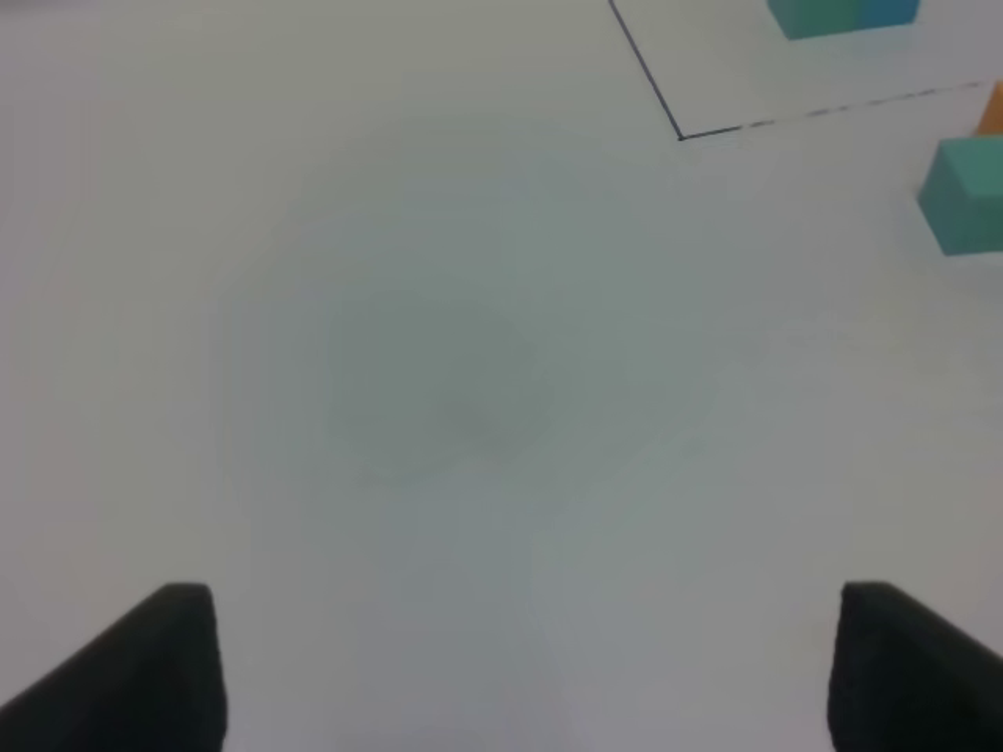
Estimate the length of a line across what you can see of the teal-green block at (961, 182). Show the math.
Real size ≈ 6.1 cm
Edge pixels: (961, 140), (961, 254)
Apparent size = 254 - 140 = 114 px
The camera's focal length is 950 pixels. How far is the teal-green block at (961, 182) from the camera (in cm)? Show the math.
Depth = focal length × real size / apparent size = 950 × 6.1 / 114 = 50.8 cm
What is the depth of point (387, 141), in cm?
54.7
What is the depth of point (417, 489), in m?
0.415
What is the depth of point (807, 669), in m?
0.362
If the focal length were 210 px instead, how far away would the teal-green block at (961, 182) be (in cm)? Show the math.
Depth = focal length × real size / apparent size = 210 × 6.1 / 114 = 11.2 cm
